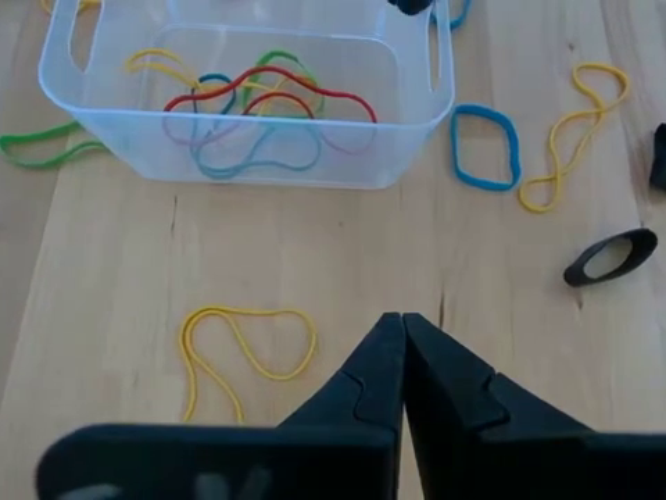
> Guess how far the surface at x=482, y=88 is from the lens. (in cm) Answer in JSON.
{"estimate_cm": 31.7}
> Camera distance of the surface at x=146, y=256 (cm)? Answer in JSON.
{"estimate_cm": 26.6}
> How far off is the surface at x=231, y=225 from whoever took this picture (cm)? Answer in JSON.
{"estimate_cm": 27.5}
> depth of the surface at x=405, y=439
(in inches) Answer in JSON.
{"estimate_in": 9.5}
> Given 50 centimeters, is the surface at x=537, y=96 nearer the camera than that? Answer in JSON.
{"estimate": true}
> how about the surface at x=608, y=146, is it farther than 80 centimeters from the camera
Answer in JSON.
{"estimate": false}
